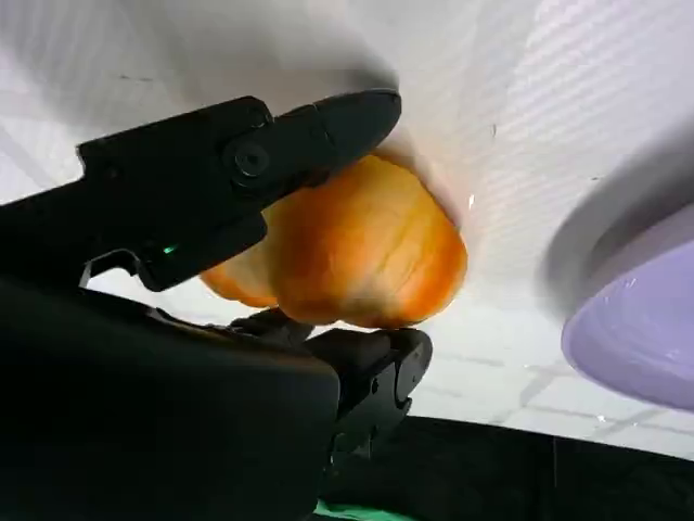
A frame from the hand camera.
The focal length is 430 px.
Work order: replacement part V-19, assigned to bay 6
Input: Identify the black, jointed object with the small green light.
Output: a robotic gripper
Input: The spot at pixel (x=477, y=200) — depth in cm? Number only.
Output: 14.7
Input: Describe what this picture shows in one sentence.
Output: A black robotic gripper is closing around a golden-brown, bread-like object on a white surface, with part of a light purple dish at the right.
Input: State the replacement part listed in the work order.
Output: V-19
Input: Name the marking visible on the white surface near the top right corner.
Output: faint diagonal stripes
